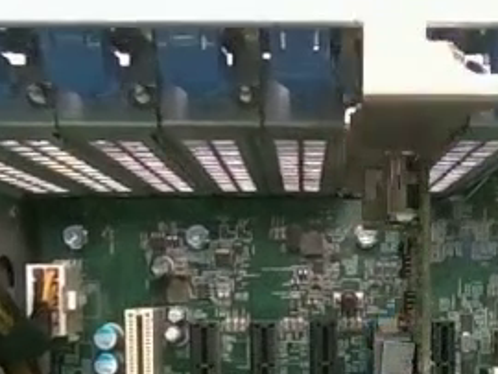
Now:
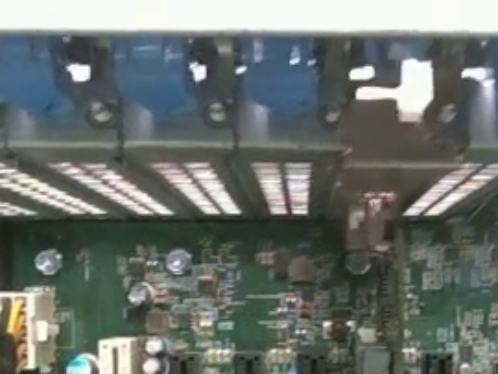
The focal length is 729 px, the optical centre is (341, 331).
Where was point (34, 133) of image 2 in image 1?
[82, 113]
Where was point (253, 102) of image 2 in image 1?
[278, 84]
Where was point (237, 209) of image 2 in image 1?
[253, 186]
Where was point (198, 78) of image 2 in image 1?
[229, 63]
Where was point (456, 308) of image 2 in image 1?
[457, 279]
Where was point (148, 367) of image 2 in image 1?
[170, 335]
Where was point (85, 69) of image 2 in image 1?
[125, 56]
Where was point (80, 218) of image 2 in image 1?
[104, 195]
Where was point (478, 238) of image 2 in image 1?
[477, 214]
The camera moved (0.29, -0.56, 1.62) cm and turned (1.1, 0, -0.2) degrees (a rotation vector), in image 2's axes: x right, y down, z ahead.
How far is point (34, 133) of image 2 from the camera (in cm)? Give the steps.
Same point in image 1: (82, 113)
Lens distortion: small
Without the rotation = (82, 113) rotated by (-1.1, 0, 0.2) degrees = (84, 127)
Parallax in x = 84 − 34 = 50 px
Pixels from centre = 84 − 341 = -257 px
Depth = (focal length × move right − pixels from centre × move ahead) / parallax = (729 × 0.29 − (-257) × 1.62) / 50 = (211.41 − (-416.34)) / 50 = 627.75 / 50 = 12.6 cm
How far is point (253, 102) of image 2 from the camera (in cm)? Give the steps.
Same point in image 1: (278, 84)
Lens distortion: small
Without the rotation = (278, 84) rotated by (-1.1, 0, 0.2) degrees = (279, 99)
Parallax in x = 279 − 253 = 26 px
Pixels from centre = 279 − 341 = -62 px
Depth = (focal length × move right − pixels from centre × move ahead) / parallax = (729 × 0.29 − (-62) × 1.62) / 26 = (211.41 − (-100.44)) / 26 = 311.85 / 26 = 12.0 cm
